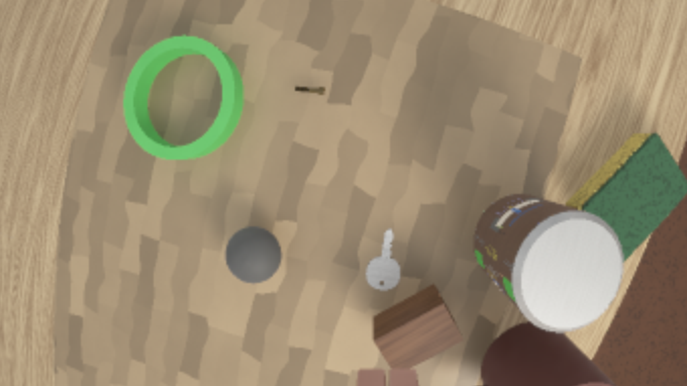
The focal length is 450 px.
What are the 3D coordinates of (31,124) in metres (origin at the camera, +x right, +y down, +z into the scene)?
(-0.299, -0.071, 0.357)

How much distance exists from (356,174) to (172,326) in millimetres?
207

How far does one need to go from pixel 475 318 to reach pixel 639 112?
228 millimetres

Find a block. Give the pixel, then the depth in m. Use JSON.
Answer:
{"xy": [415, 330], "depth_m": 0.300}

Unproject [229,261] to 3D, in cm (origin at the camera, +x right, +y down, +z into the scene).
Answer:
(-8.3, 4.9, 31.6)

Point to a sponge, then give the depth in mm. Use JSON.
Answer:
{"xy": [633, 190], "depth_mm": 294}

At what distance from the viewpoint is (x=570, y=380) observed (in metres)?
0.240

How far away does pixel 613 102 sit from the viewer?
323 millimetres

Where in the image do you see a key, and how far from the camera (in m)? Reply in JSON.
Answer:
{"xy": [384, 267], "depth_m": 0.344}

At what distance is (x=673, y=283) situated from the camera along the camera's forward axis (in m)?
0.939

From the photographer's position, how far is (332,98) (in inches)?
13.31

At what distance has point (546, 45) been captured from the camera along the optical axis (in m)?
0.323

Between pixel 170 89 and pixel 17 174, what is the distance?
190mm

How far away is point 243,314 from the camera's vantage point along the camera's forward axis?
358 mm

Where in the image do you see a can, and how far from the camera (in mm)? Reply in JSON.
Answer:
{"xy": [550, 259], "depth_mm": 229}

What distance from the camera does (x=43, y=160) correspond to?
1.177 ft

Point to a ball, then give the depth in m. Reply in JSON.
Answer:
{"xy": [253, 255], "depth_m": 0.310}

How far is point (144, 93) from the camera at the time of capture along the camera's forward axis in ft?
1.113
